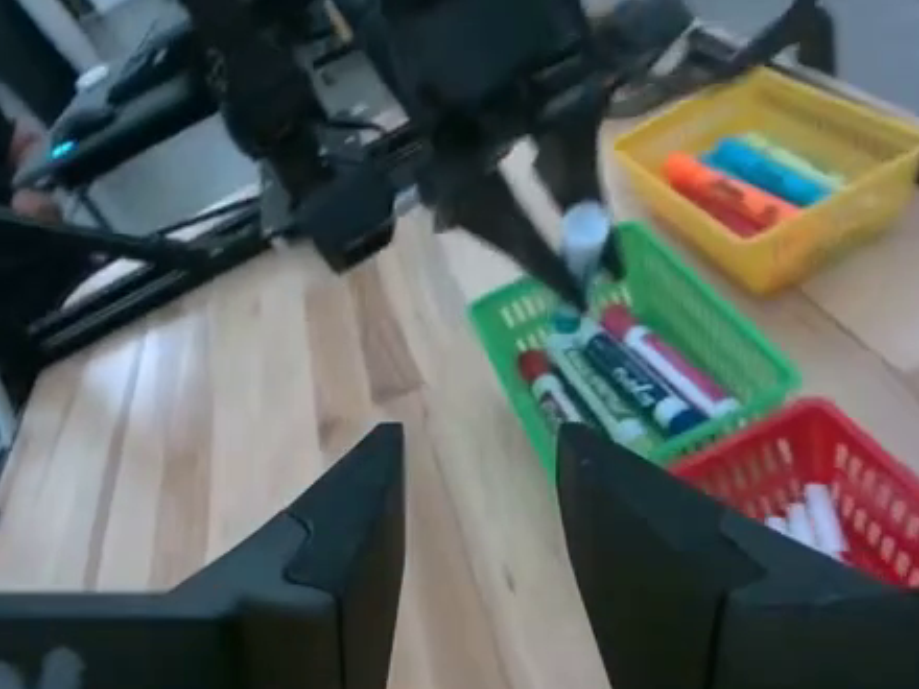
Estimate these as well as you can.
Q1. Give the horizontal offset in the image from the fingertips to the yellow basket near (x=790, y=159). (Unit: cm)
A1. About 22.3 centimeters right.

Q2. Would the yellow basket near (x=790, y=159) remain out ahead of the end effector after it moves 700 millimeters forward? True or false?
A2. False

